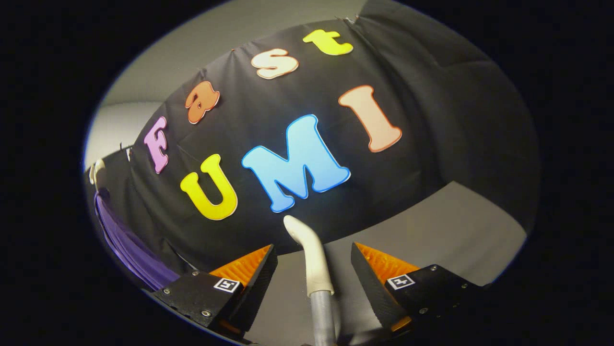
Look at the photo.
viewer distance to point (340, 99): 509 mm
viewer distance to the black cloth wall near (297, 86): 503 mm
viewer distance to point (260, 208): 613 mm
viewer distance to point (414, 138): 532 mm
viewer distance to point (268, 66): 480 mm
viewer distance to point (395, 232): 244 mm
